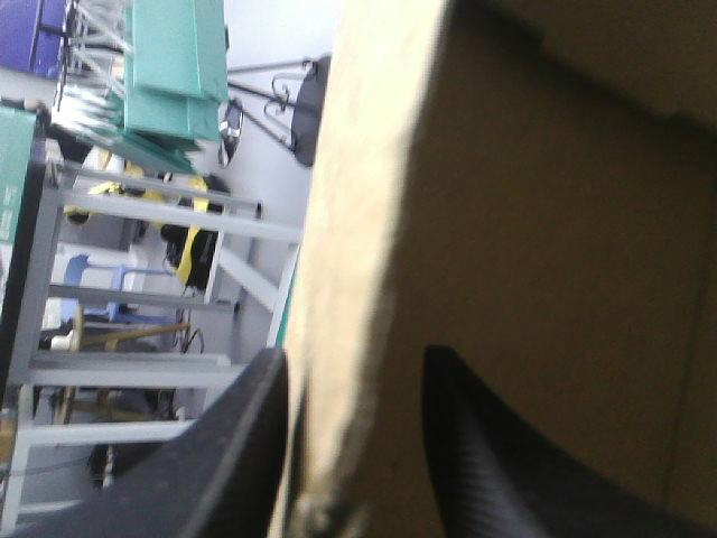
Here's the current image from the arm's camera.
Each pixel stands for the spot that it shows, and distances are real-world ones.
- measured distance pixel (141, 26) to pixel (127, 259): 447.7cm
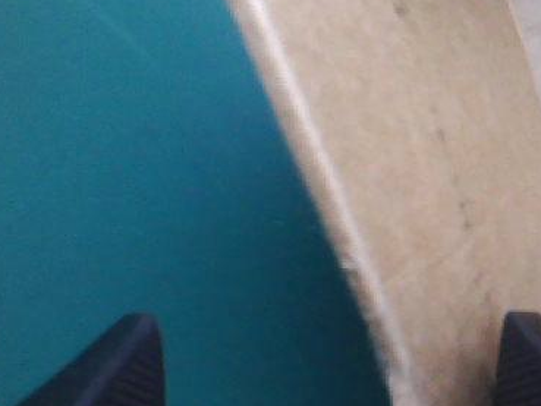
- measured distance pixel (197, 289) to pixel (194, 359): 2.3cm
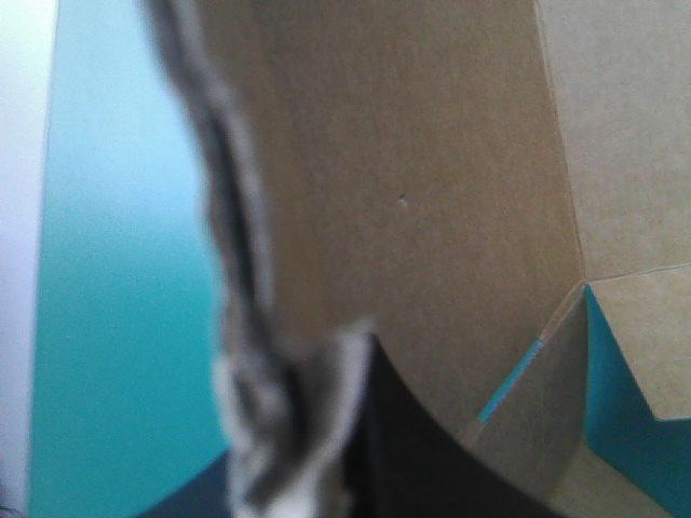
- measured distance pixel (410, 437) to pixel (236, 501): 2.7cm
